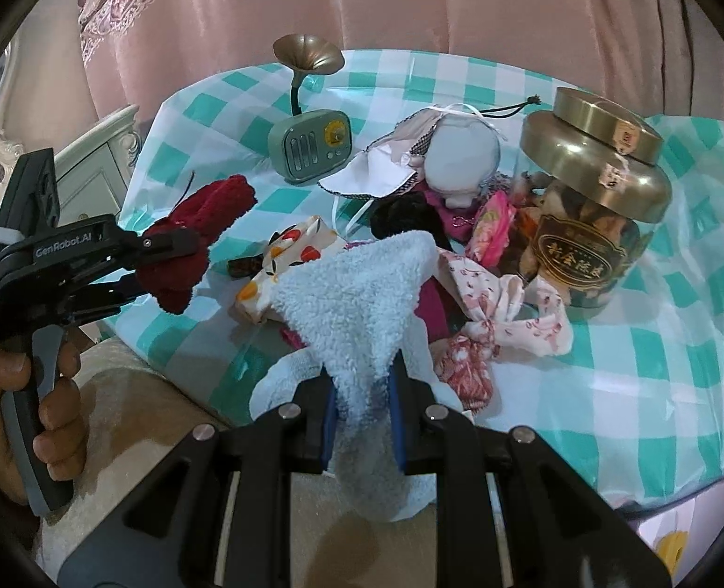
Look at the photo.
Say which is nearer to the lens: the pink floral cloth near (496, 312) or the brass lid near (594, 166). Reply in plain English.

Measured from the camera, the closer of the pink floral cloth near (496, 312) and the brass lid near (594, 166) is the brass lid.

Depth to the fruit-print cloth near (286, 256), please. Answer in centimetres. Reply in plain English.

The depth of the fruit-print cloth near (286, 256) is 22 cm.

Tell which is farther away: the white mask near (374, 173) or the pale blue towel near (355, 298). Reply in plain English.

Between the white mask near (374, 173) and the pale blue towel near (355, 298), the more distant from the lens is the white mask.

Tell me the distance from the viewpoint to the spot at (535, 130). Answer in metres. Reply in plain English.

The distance between the lens and the spot at (535, 130) is 0.15 m.

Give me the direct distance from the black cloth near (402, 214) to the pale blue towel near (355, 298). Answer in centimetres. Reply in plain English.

The actual distance between the black cloth near (402, 214) and the pale blue towel near (355, 298) is close to 15 cm.

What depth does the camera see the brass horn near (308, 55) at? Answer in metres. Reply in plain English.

The range from the camera to the brass horn near (308, 55) is 0.27 m.

